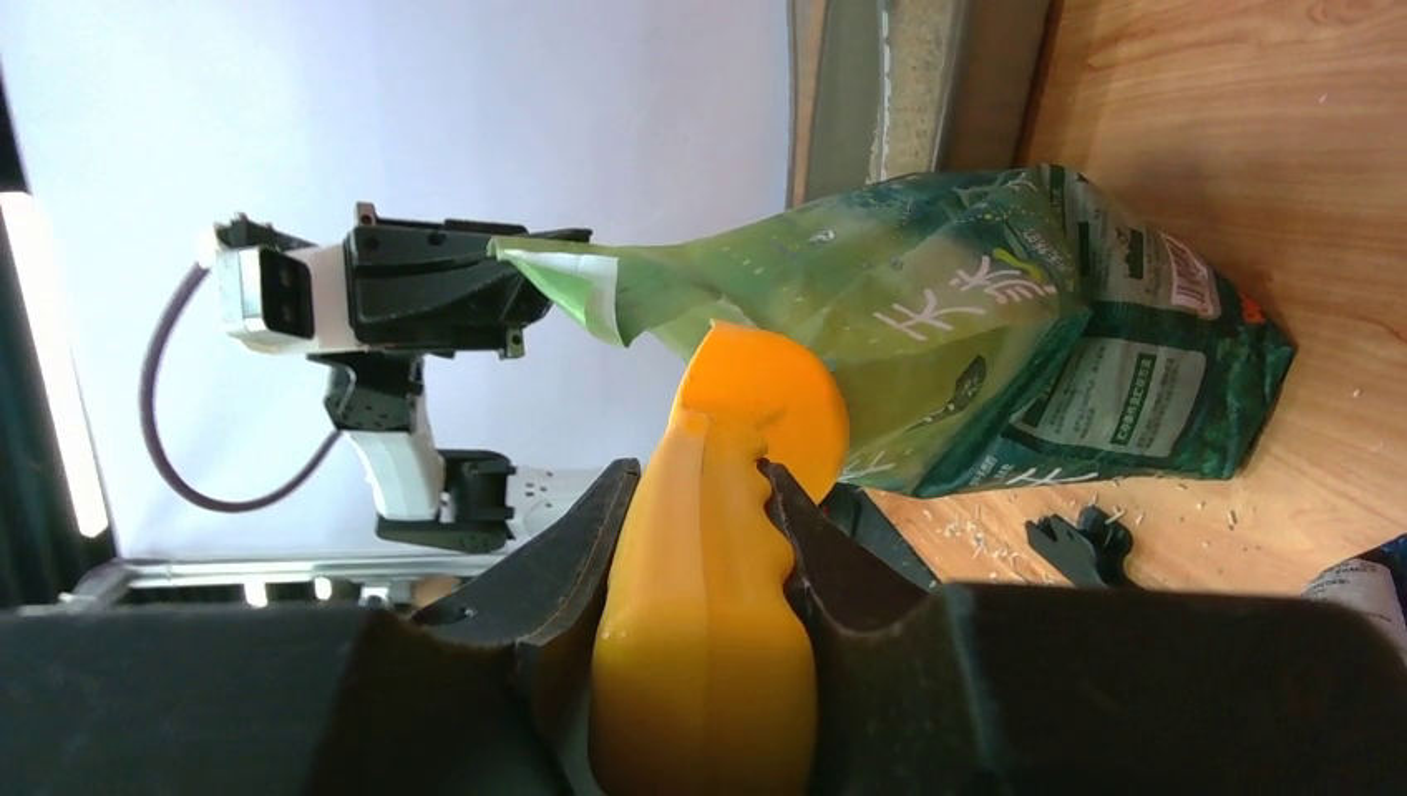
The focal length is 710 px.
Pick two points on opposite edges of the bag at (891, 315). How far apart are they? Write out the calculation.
Actual span ≈ 13.9 cm
Opposite edges: (883, 182), (903, 492)
Span in pixels = √((903 − 883)² + (492 − 182)²) = 311 px
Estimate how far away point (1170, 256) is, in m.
0.281
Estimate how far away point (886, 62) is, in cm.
41.2
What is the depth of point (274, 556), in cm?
104.3
